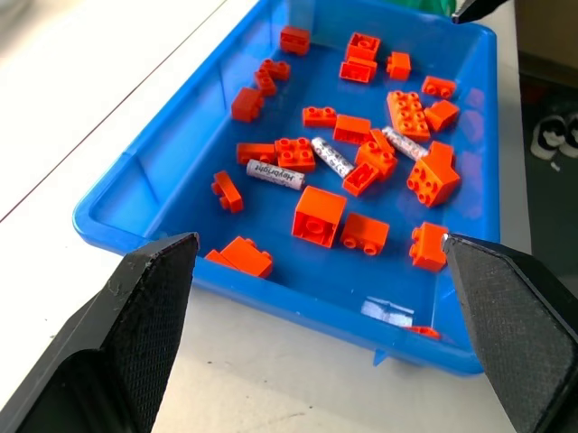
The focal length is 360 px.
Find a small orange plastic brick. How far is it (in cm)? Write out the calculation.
Position in the image: (320, 207)
Edge pixels: (309, 241), (325, 191)
Span in the image = √((325 − 309)² + (241 − 191)²) = 52 px
Actual span ≈ 3.6 cm
Distance = focal length × actual span ÷ span in the image = 360 × 3.6 ÷ 52 = 24.9 cm
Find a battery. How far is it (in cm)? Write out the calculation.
Position in the image: (262, 170)
Edge pixels: (246, 166), (304, 182)
Span in the image = √((304 − 246)² + (182 − 166)²) = 60 px
Actual span ≈ 4.6 cm
Distance = focal length × actual span ÷ span in the image = 360 × 4.6 ÷ 60 = 27.6 cm
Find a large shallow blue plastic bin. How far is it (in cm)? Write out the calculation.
Position in the image: (349, 295)
Edge pixels: (151, 122), (498, 210)
Span in the image = √((498 − 151)² + (210 − 122)²) = 358 px
Actual span ≈ 22.3 cm
Distance = focal length × actual span ÷ span in the image = 360 × 22.3 ÷ 358 = 22.4 cm
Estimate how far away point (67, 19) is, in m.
0.390
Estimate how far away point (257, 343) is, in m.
0.214
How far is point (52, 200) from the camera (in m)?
0.253
